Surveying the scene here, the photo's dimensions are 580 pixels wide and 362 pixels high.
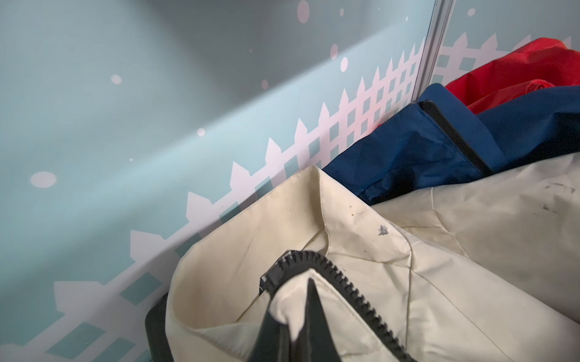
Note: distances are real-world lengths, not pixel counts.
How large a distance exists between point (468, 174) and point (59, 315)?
0.412m

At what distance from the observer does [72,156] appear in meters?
0.156

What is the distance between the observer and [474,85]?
0.334 metres

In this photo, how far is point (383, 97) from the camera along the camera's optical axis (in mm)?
502

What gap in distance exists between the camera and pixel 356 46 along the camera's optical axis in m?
0.347

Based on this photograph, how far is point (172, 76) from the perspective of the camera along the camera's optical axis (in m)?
0.181

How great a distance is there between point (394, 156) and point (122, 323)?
1.152 ft

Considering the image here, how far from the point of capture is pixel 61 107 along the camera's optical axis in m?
0.143

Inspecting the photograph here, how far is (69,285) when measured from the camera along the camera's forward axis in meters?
0.188

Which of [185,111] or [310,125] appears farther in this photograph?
[310,125]

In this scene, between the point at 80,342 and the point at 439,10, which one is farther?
the point at 439,10

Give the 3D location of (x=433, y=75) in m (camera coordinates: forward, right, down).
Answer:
(0.601, 0.428, -0.295)

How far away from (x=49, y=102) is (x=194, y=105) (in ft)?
0.310

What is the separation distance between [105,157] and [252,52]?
0.166 m

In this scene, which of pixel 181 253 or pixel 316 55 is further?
pixel 316 55

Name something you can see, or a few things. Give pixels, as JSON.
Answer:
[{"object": "collar", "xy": [250, 239]}]

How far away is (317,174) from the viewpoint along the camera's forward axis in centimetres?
22.4

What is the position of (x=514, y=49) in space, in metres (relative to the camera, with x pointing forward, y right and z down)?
(0.462, 0.519, -0.286)
